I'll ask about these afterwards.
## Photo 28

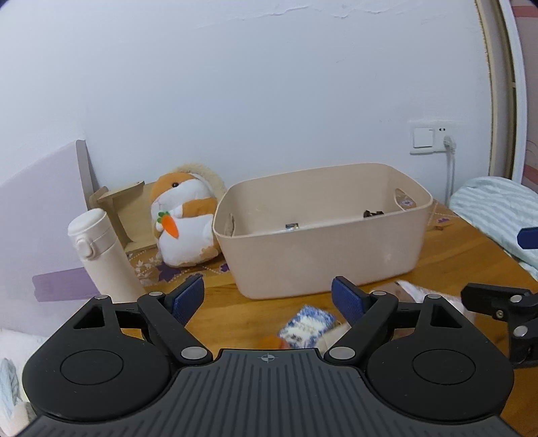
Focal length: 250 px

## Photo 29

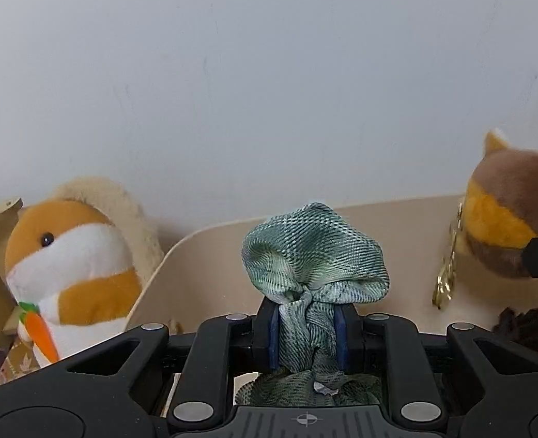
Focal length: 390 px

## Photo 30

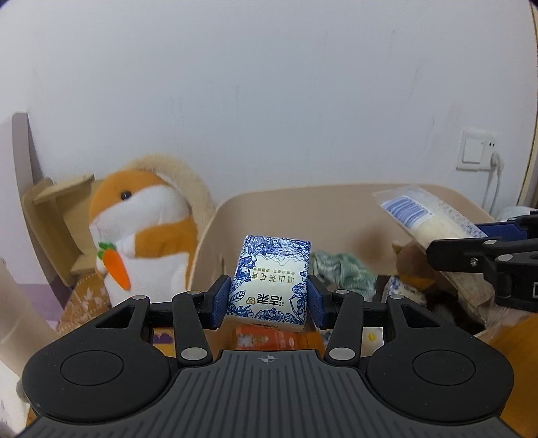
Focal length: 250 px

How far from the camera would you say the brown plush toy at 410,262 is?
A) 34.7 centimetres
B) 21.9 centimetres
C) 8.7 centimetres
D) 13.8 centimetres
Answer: B) 21.9 centimetres
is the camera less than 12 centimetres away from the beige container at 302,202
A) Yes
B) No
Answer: B) No
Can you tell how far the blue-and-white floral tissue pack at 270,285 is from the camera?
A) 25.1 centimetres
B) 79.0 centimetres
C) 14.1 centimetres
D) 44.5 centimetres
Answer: C) 14.1 centimetres
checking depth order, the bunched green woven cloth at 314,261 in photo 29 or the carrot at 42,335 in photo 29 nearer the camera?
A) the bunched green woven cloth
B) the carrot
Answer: A) the bunched green woven cloth
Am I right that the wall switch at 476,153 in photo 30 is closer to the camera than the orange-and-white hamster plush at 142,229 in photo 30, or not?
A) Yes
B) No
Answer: B) No
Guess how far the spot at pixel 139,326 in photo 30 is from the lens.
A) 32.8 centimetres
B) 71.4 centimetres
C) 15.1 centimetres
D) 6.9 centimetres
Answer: D) 6.9 centimetres
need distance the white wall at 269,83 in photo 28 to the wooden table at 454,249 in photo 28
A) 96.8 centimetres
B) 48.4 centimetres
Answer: B) 48.4 centimetres
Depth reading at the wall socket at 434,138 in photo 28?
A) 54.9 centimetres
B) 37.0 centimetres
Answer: A) 54.9 centimetres
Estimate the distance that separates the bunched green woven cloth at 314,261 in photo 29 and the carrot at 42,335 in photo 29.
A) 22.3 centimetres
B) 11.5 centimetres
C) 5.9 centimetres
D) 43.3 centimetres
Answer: A) 22.3 centimetres
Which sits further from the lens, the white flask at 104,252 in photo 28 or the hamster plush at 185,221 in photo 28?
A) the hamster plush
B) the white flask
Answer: A) the hamster plush
